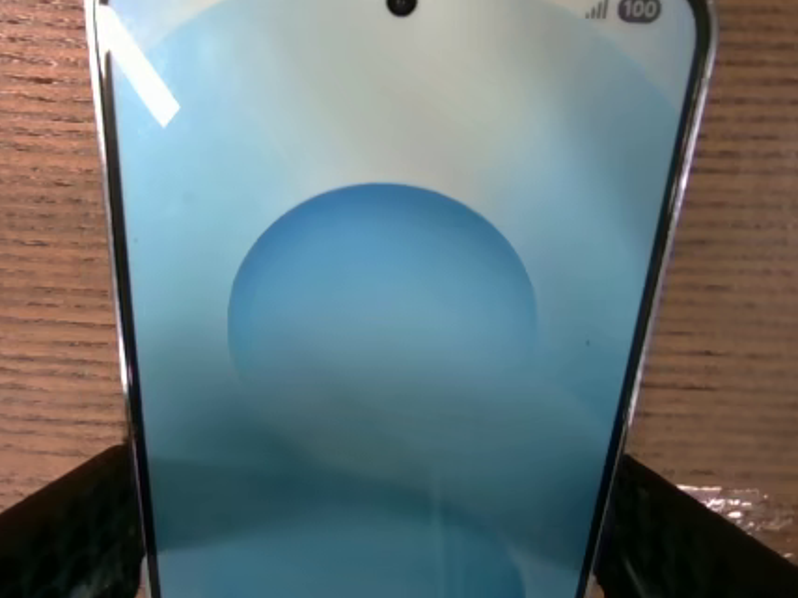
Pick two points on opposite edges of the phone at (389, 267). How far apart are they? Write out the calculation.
Actual span ≈ 7.2 cm
Edges: (114, 267), (660, 267)
Span in pixels = 660 - 114 = 546 px
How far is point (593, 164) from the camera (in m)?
0.073
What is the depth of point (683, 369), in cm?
9.2
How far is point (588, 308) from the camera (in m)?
0.080
